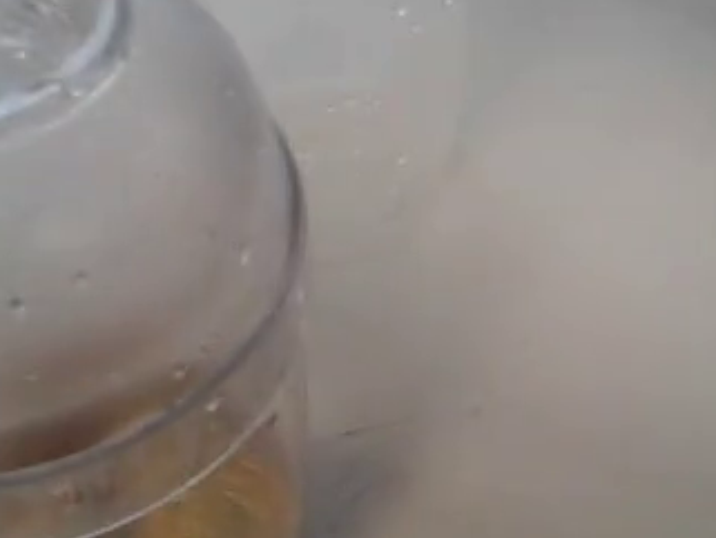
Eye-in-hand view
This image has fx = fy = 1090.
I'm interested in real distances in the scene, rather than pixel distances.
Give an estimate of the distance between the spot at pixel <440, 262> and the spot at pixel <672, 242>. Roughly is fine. The distance is about 8 cm.
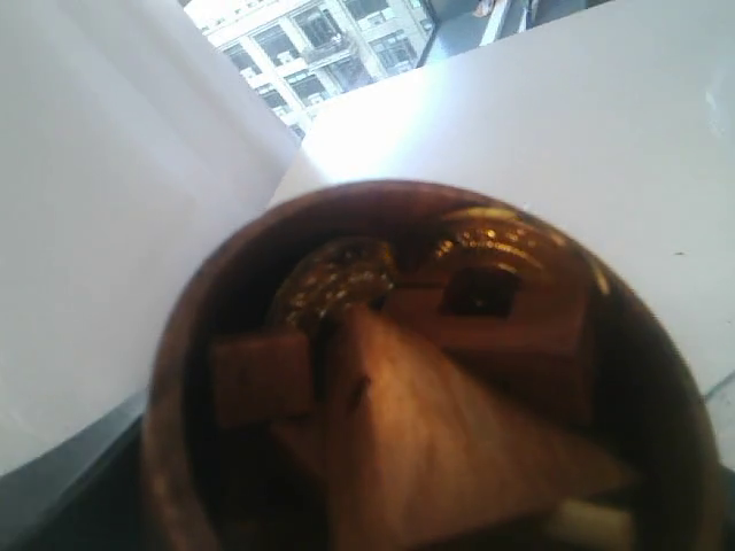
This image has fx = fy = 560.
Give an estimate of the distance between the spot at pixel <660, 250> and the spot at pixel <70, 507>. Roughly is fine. The distance is about 35 cm.
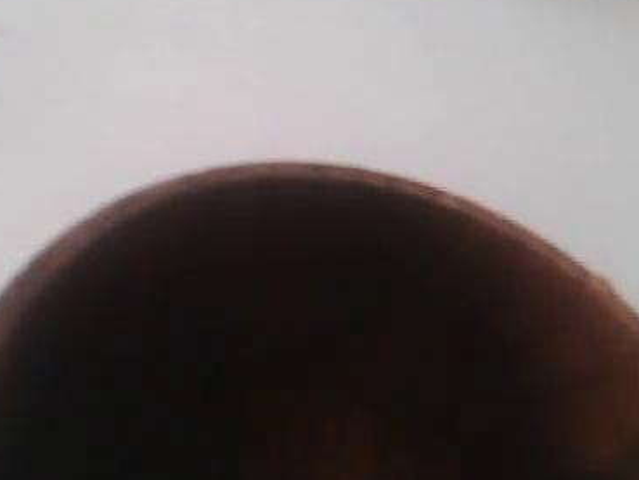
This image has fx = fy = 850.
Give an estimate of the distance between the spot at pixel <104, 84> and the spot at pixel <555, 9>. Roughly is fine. The distance is about 21 cm.
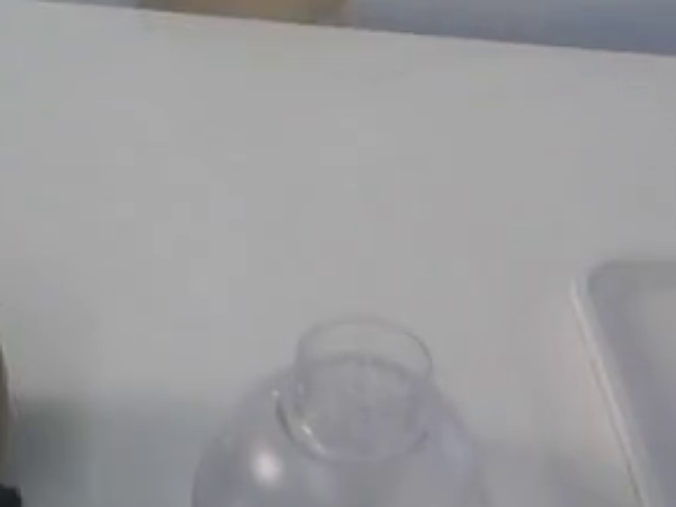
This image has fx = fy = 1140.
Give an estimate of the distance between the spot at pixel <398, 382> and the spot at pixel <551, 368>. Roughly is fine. The distance is about 12 cm.
